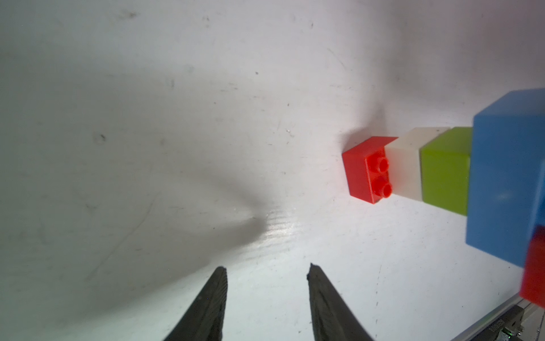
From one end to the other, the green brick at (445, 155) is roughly four centimetres.
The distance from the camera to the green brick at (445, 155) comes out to nine centimetres.
